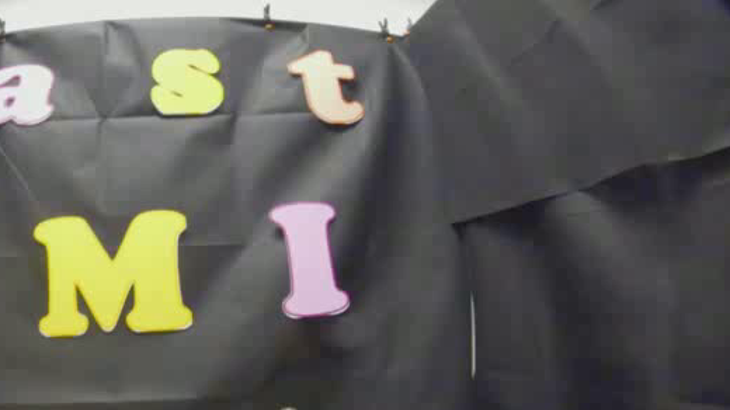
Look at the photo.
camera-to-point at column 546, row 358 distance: 90.2 cm
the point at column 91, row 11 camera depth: 115.2 cm
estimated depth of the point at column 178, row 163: 104.8 cm
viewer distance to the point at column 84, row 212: 89.8 cm
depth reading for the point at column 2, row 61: 94.8 cm
